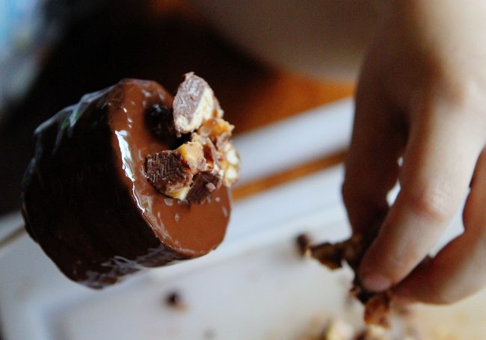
Question: Ignore everything else; how wide is the chocolate covered treat? In centimetres, please.
Answer: 4.5cm.

Question: For my lab report, what is the width of the chocolate crumb @ x=167, y=172? In centimetres, please.
Answer: 1.2cm.

Question: Next, the distance between the chocolate covered treat @ x=131, y=179 and the chocolate crumb @ x=167, y=172. In centimetres, please.
Answer: 0.9cm.

